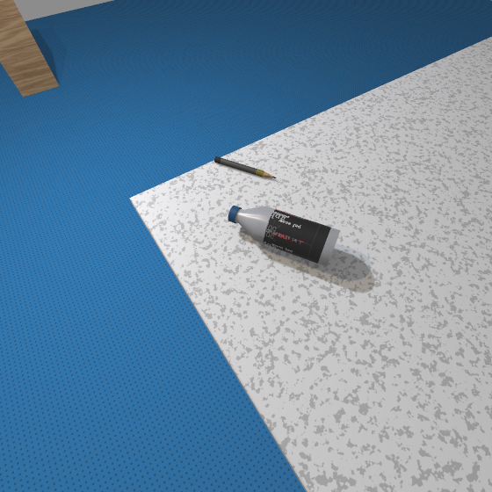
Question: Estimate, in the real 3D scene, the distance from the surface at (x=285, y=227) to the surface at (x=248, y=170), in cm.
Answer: 20.8 centimeters

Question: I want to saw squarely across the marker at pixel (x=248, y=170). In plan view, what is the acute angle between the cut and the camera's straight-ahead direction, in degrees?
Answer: 25 deg

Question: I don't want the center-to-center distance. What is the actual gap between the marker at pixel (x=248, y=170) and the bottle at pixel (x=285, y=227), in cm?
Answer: 11.5 centimeters

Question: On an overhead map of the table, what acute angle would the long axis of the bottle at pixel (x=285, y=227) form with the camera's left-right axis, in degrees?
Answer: 25 deg

